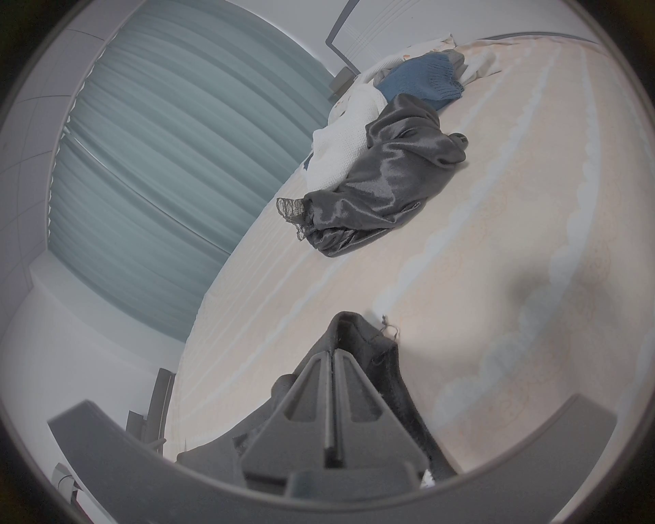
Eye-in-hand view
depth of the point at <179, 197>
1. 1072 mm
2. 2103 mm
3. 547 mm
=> 1
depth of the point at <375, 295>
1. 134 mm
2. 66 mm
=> 1
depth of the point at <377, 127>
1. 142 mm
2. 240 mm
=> 1
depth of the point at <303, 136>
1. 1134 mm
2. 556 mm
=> 1
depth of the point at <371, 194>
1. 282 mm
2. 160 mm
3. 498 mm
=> 2
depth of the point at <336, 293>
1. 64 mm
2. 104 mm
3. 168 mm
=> 3
